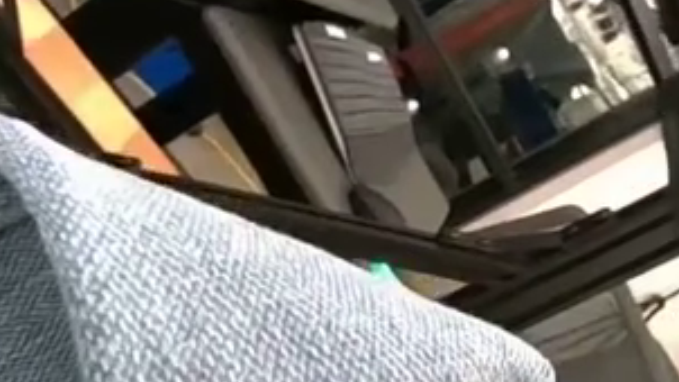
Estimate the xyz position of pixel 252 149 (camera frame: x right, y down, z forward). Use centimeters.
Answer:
(-8.7, -4.1, 76.8)

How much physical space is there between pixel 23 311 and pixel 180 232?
2.8 centimetres

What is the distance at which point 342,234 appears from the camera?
0.45 metres

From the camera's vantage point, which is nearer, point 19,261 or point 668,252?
point 19,261

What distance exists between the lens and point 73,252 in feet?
0.23

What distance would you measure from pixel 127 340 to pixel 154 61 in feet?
2.51

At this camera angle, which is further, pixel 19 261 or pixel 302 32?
pixel 302 32

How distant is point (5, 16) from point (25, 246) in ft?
1.54

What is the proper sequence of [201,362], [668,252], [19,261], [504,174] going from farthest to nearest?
1. [504,174]
2. [668,252]
3. [19,261]
4. [201,362]

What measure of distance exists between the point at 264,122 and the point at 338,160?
10.6 cm

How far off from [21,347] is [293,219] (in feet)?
1.15

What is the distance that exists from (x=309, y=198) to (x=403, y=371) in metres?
0.68

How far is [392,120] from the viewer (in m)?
1.02

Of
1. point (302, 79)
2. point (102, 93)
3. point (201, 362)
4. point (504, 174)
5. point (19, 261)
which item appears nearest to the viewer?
point (201, 362)

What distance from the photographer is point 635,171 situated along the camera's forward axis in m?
3.40

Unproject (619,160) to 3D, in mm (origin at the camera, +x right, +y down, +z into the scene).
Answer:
(1334, -146, 3400)

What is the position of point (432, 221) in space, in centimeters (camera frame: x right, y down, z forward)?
(13.5, 4.4, 103.9)

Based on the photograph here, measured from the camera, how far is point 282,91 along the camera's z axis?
2.599 feet

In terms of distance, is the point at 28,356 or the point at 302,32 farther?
the point at 302,32

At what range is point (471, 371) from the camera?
0.08 metres

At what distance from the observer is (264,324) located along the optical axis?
70mm

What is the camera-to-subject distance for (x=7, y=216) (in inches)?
3.47

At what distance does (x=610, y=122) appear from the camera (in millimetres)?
3472
